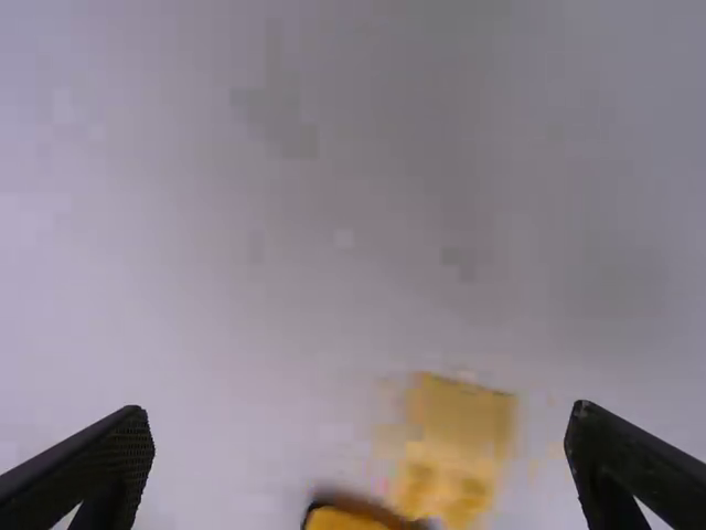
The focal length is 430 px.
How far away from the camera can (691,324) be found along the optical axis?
104 millimetres

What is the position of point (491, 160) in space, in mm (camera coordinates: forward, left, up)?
(93, -30, 24)

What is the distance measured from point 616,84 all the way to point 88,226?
14.2cm

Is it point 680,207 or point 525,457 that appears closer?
point 680,207

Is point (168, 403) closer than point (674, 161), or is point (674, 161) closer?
point (674, 161)

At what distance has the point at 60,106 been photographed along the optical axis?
110mm

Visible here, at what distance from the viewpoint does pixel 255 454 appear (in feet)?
0.60

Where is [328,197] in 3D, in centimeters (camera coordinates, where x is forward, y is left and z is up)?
(10.7, 0.6, 1.8)

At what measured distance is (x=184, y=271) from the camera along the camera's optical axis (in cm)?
13.3

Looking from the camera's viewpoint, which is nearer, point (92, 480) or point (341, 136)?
point (92, 480)

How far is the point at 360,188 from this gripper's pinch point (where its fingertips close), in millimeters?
55

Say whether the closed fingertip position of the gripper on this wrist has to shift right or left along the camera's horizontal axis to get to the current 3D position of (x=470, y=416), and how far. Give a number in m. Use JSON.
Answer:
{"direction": "right", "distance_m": 0.037}

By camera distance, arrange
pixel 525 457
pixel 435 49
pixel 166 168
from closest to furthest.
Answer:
pixel 435 49 < pixel 166 168 < pixel 525 457

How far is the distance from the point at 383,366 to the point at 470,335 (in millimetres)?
30

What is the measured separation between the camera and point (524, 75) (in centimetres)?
8.3

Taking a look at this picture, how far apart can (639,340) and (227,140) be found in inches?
4.53

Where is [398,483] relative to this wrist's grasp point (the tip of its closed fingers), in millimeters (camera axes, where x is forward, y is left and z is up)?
(75, -17, -49)

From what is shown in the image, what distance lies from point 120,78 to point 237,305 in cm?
6.9

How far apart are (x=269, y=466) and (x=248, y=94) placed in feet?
0.51

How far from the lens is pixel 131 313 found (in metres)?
0.15

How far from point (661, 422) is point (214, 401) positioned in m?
0.15

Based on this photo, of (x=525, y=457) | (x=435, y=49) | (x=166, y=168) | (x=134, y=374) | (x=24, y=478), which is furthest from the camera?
(x=134, y=374)

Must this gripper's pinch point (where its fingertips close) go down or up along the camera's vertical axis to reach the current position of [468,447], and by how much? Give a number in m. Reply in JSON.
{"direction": "down", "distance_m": 0.025}

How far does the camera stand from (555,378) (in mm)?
123

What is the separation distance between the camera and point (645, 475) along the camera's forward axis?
0.228ft

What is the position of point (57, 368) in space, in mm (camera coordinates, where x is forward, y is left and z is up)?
(182, 126, -42)

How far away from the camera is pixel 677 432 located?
124mm
